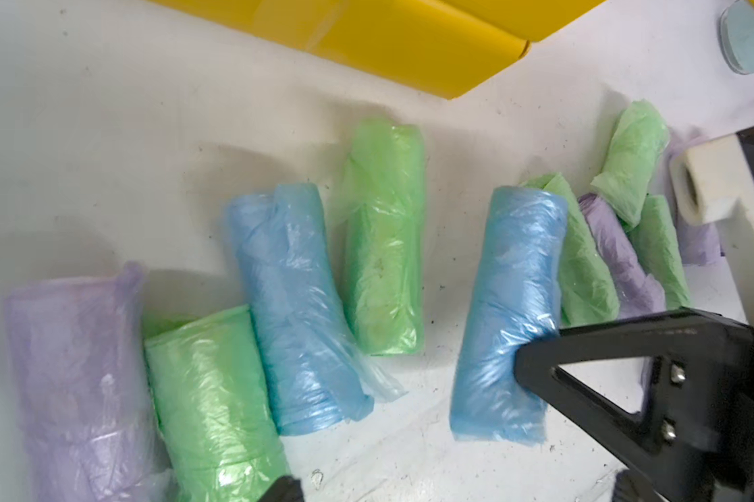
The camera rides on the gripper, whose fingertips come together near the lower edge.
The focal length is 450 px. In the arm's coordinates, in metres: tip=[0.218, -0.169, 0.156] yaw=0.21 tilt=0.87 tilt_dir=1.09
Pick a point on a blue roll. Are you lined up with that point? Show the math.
Blue roll: at (292, 311)
Where the gripper would land if it went straight down: (276, 405)
Error right in the picture: about 0.004 m
Error up in the picture: about 0.035 m
Picture right, in the arm's axes = (cos(yaw), sin(yaw)) = (cos(0.21), sin(0.21)) = (0.978, 0.208)
Picture up, in the arm's axes = (-sin(yaw), cos(yaw)) = (-0.208, 0.978)
Move = error right * picture right + error up * picture up = 0.004 * (0.978, 0.208) + 0.035 * (-0.208, 0.978) = (-0.003, 0.035) m
New position = tip + move = (0.218, -0.169) + (-0.003, 0.035) = (0.215, -0.134) m
Length of the move = sqrt((-0.003)^2 + 0.035^2) = 0.035 m
Lined up (within 0.02 m)? 0.035 >= 0.02, so no
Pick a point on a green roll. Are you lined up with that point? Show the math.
Green roll: at (212, 408)
Where the gripper would land if it went straight down: (276, 405)
Error right in the picture: about -0.024 m
Error up in the picture: about 0.002 m
Picture right, in the arm's axes = (cos(yaw), sin(yaw)) = (cos(0.21), sin(0.21)) = (0.978, 0.208)
Picture up, in the arm's axes = (-sin(yaw), cos(yaw)) = (-0.208, 0.978)
Move = error right * picture right + error up * picture up = -0.024 * (0.978, 0.208) + 0.002 * (-0.208, 0.978) = (-0.024, -0.003) m
New position = tip + move = (0.218, -0.169) + (-0.024, -0.003) = (0.194, -0.172) m
Length of the move = sqrt((-0.024)^2 + (-0.003)^2) = 0.024 m
Lined up (within 0.02 m)? 0.024 >= 0.02, so no
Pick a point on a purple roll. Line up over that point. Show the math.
Purple roll: at (79, 430)
Where the gripper would land if it went straight down: (276, 405)
Error right in the picture: about -0.063 m
Error up in the picture: about -0.001 m
Picture right, in the arm's axes = (cos(yaw), sin(yaw)) = (cos(0.21), sin(0.21)) = (0.978, 0.208)
Picture up, in the arm's axes = (-sin(yaw), cos(yaw)) = (-0.208, 0.978)
Move = error right * picture right + error up * picture up = -0.063 * (0.978, 0.208) + (-0.001) * (-0.208, 0.978) = (-0.061, -0.014) m
New position = tip + move = (0.218, -0.169) + (-0.061, -0.014) = (0.157, -0.183) m
Length of the move = sqrt((-0.061)^2 + (-0.014)^2) = 0.063 m
Already lined up (within 0.02 m)? 0.063 >= 0.02, so no
